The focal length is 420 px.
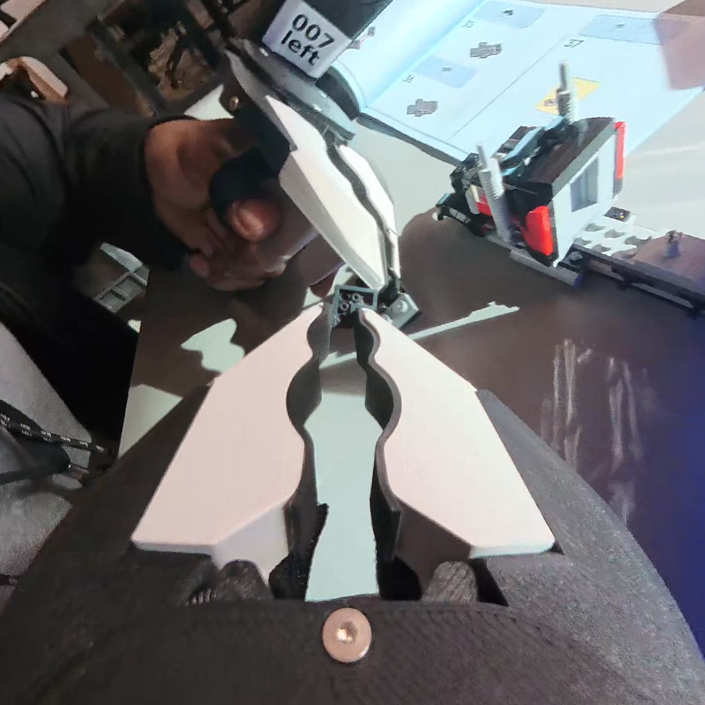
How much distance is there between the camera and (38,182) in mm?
354

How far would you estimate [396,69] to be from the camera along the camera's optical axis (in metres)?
0.313

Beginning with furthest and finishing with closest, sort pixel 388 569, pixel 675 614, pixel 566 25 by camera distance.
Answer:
pixel 566 25
pixel 388 569
pixel 675 614

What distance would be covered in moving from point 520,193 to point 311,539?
0.536ft

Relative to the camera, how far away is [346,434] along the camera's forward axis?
19.8cm

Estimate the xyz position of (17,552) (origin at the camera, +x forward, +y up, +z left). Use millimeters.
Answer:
(239, -116, 195)

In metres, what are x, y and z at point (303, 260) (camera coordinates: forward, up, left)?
(0.276, 0.061, 0.033)

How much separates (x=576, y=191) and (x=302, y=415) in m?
0.141

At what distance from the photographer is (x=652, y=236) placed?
0.157 meters

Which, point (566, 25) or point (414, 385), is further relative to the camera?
point (566, 25)

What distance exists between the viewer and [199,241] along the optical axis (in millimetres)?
238

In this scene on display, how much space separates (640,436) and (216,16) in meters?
3.766

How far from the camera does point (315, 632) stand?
0.167ft

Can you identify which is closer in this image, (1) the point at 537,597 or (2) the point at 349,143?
(1) the point at 537,597

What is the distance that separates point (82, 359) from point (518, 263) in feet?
1.237

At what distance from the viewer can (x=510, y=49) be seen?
27.5 cm

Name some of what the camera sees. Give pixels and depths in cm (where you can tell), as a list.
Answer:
- small dark brick (354, 300)
- open instruction booklet (523, 52): 26.6 cm

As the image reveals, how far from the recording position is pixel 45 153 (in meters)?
0.355
